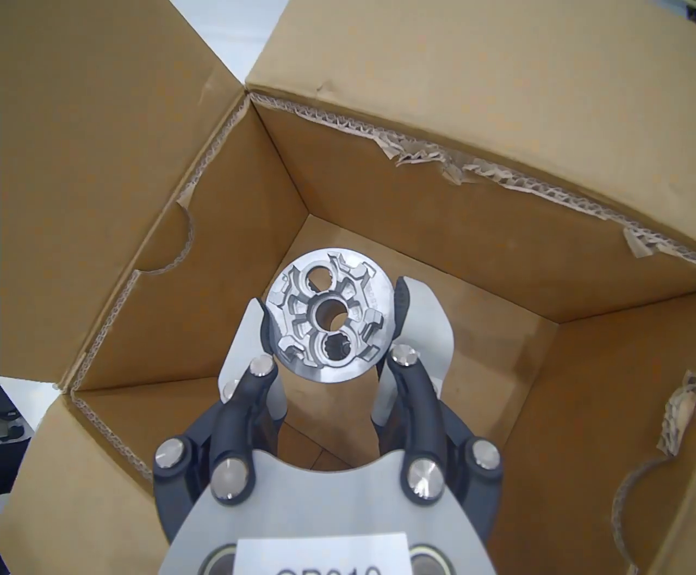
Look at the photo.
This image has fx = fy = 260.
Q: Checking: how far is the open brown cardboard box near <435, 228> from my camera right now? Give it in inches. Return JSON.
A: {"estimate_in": 8.3}
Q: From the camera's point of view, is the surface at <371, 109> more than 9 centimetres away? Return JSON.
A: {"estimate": true}
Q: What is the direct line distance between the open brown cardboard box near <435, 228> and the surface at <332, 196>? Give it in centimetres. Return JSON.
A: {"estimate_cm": 10.3}
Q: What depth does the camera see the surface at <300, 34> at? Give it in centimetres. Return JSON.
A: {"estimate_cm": 16.3}
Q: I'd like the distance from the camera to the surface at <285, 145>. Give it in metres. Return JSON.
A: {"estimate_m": 0.211}
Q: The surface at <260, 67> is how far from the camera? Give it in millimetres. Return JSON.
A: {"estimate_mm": 170}
